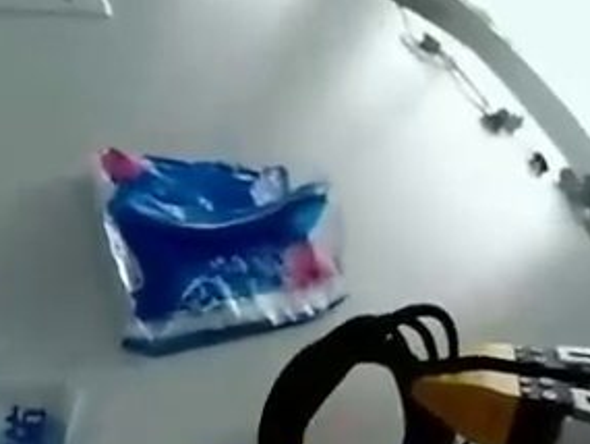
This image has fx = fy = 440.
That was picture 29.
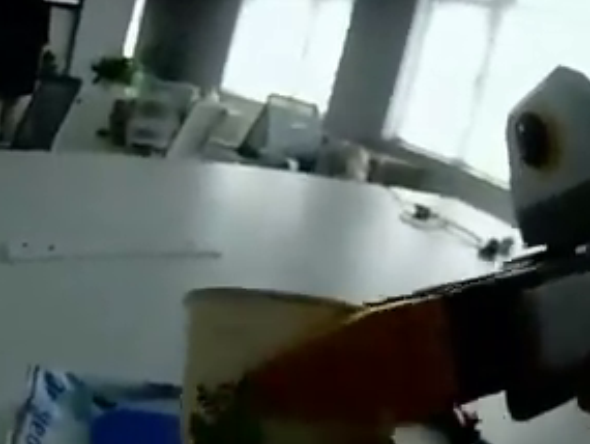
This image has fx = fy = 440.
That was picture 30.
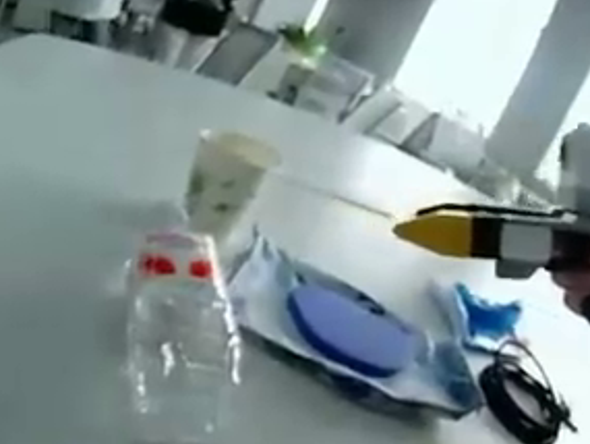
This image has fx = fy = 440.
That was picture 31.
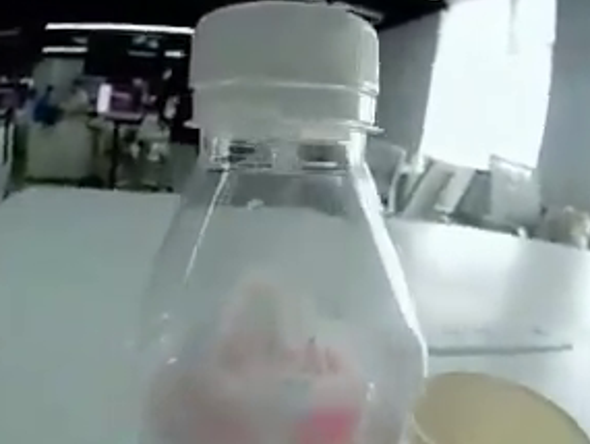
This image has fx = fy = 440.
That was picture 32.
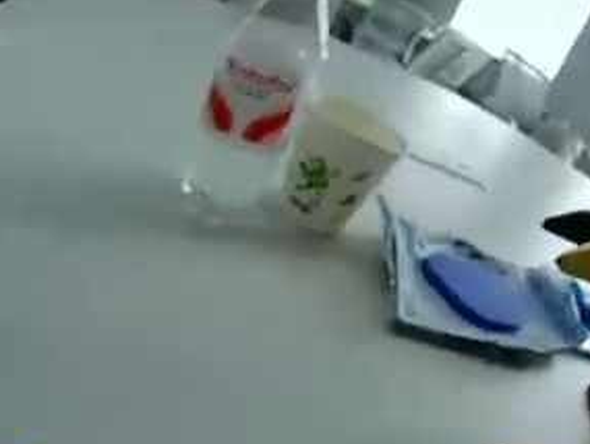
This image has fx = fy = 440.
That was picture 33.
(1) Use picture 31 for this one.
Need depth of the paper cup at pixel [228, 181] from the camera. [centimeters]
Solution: It's 34.2 cm away.
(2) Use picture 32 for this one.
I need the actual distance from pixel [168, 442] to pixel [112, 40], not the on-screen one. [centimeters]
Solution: About 344.9 cm, straight-line.
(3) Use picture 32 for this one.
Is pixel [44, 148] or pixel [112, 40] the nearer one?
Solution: Pixel [112, 40].
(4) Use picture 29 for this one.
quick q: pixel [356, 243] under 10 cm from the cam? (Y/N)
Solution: N
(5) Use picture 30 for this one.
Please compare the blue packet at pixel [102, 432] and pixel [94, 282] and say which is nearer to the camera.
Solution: Looks like the blue packet at pixel [102, 432].
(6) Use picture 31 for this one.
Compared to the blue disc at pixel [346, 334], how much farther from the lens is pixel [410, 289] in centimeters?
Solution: Something like 15.4 cm.
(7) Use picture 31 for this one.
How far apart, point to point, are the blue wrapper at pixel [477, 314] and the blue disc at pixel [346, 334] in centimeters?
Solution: approx 20.6 cm
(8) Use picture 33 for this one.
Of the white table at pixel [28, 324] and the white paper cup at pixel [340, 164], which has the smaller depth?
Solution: The white table sits closer.
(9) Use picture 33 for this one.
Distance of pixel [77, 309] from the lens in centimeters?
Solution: It's about 18.4 cm away.
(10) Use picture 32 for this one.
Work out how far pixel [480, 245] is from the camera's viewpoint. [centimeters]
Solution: Estimated at 86.4 cm.
